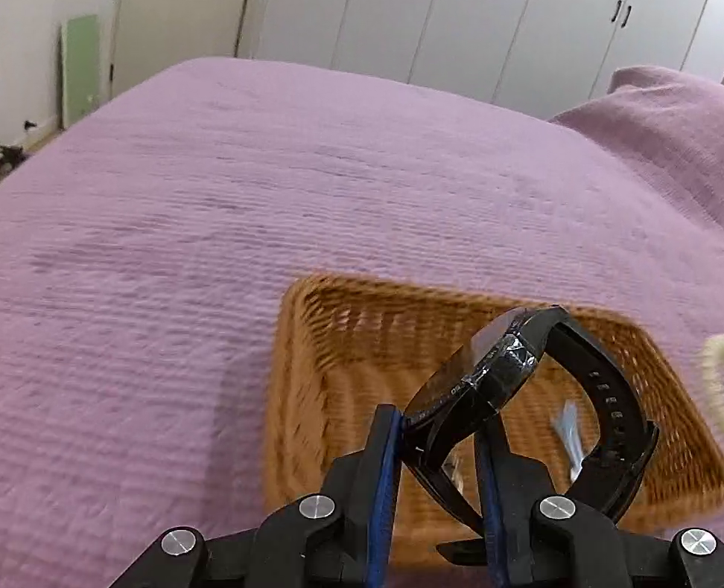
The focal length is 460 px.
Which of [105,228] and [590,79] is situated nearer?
[105,228]

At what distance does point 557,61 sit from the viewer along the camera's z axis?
1.829m

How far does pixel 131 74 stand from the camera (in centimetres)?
229.0

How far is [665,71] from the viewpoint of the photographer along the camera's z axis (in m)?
1.188

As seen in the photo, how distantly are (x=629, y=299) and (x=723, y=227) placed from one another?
641mm

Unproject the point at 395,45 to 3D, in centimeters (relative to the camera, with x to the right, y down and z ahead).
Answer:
(11.1, -109.4, 181.2)

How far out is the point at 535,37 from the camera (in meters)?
1.766

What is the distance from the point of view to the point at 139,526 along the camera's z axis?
20.1cm

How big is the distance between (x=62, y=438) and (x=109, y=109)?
0.671 meters

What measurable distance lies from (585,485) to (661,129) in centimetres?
135.9

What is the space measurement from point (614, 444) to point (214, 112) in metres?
0.791

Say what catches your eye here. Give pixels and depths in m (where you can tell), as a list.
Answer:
- black wristwatch (526, 401)
- brown wicker basket (333, 356): 0.313 m

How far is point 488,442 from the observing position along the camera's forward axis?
3.85 inches

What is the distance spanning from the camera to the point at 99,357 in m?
0.283

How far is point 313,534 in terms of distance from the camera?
0.234 feet

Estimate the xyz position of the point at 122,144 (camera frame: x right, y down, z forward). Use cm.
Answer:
(-34.8, -20.8, 56.7)

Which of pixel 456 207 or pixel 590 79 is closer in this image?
pixel 456 207

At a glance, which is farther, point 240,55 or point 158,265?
point 240,55
